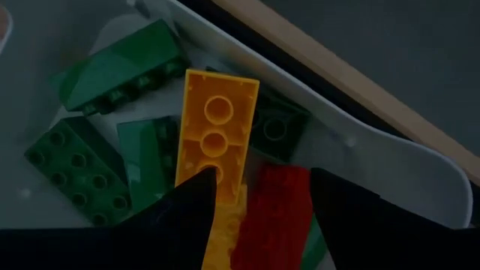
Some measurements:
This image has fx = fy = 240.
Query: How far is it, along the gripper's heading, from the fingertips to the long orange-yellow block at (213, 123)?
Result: 0.9 centimeters
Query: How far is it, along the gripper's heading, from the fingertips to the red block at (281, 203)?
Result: 1.2 centimeters
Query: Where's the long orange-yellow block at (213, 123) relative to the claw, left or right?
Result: left
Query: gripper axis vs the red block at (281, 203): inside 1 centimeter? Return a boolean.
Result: false
